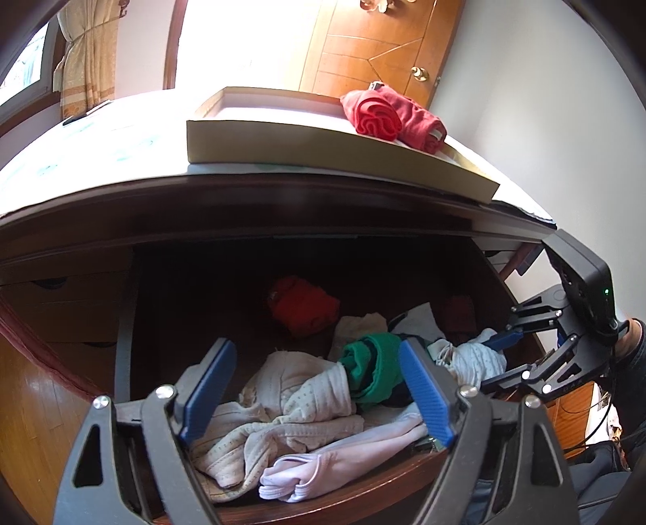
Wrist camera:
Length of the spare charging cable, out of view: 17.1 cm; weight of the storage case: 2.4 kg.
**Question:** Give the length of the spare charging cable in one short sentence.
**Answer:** The spare charging cable is 17.1 cm long.

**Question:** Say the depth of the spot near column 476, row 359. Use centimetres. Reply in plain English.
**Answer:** The spot near column 476, row 359 sits about 19.0 cm away.

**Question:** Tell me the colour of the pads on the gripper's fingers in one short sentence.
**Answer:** The pads on the gripper's fingers are blue.

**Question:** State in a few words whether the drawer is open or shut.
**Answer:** It is open.

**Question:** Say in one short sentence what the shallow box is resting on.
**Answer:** The shallow box is resting on top of the wooden table or desk.

